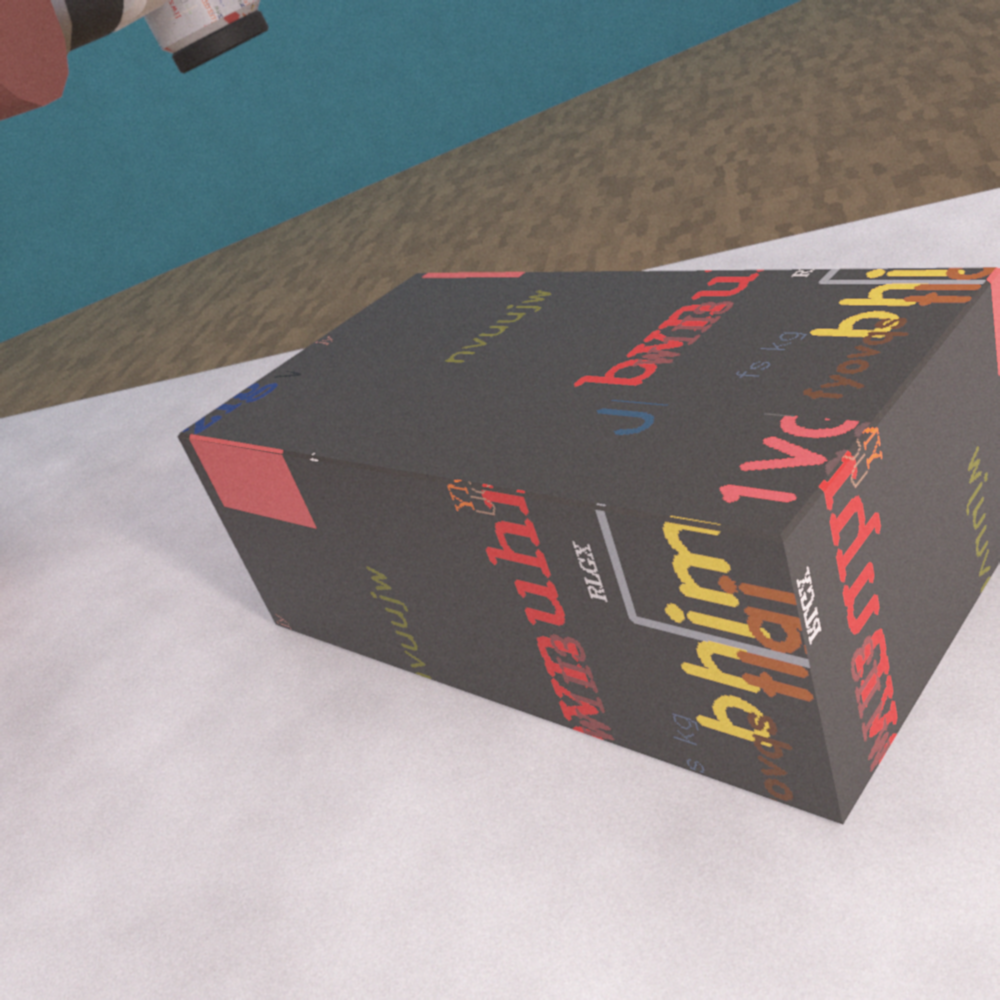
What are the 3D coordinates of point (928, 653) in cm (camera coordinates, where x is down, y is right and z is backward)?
(3.0, 8.3, -21.0)

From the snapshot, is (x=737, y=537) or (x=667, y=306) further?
(x=667, y=306)

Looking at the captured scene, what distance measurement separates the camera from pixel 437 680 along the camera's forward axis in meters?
0.259

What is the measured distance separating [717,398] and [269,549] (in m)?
0.128

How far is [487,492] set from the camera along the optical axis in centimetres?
20.1

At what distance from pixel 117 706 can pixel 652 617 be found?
0.171m

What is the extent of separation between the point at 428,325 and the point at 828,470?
138 mm

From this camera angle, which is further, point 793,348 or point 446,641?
point 446,641

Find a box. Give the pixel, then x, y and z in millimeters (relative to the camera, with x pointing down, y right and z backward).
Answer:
[640, 501], at (0, 23, -180)

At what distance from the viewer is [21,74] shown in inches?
21.60

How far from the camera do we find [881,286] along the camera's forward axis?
0.723 feet

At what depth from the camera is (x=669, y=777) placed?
21.3 centimetres

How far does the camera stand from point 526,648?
224 millimetres

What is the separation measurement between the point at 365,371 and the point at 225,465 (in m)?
0.041

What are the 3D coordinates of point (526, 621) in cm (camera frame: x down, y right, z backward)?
(2.5, 0.5, -21.8)

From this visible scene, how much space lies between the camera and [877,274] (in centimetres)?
22.6

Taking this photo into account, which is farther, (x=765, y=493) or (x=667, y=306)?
(x=667, y=306)

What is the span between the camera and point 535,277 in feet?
0.945
